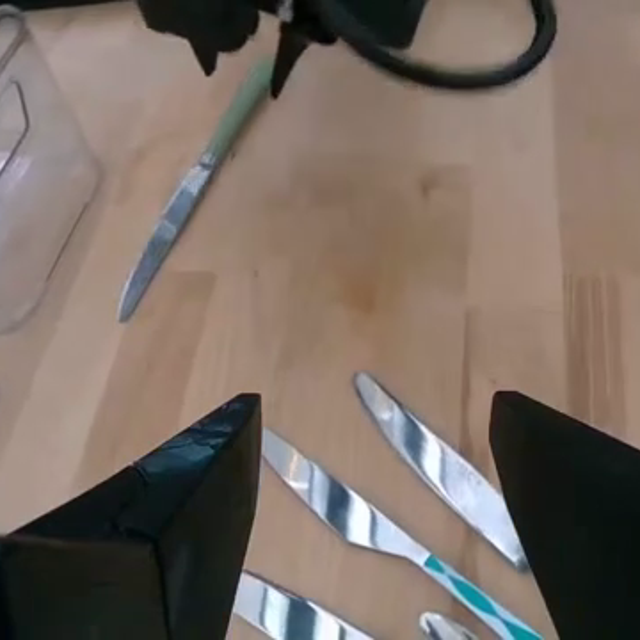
Q: If I tell someone to run a cable straight from the camera to one object, which needs less cable, the green-handled knife located at (256, 86) or the pale bluish handle located at (482, 603)?
A: the pale bluish handle
Q: With the origin at the green-handled knife located at (256, 86) and x increasing to the left in the image, is the pale bluish handle located at (482, 603)'s x coordinate positive or negative?
A: negative
Q: From the wrist camera's view, on which side of the gripper, left or right, could another object sit without sharing the pale bluish handle located at (482, 603)'s side?
A: left
Q: In the OpenGL convention, where the camera looks down the negative z axis, which object has the more negative z value, the pale bluish handle located at (482, 603) or the green-handled knife located at (256, 86)?
A: the green-handled knife
